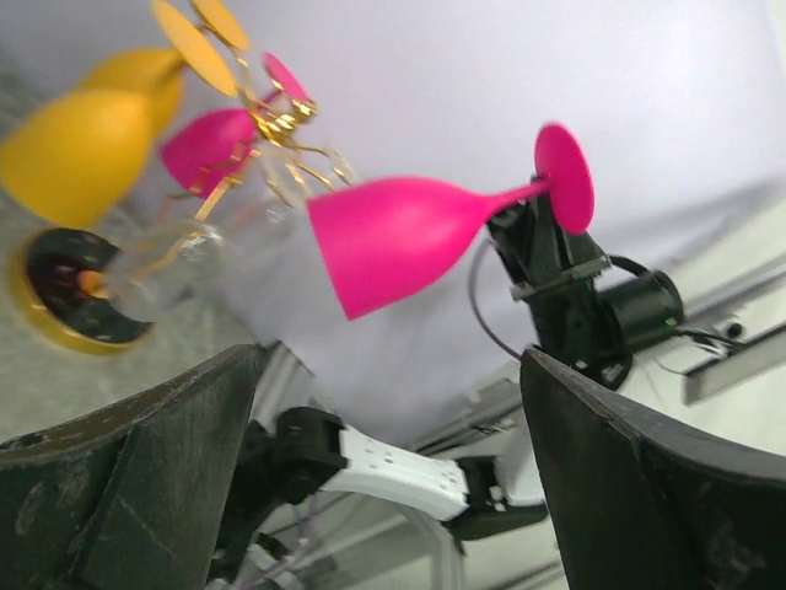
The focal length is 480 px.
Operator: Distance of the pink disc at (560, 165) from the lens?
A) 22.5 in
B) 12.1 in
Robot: B
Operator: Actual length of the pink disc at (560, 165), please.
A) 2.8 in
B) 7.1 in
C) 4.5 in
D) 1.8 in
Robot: A
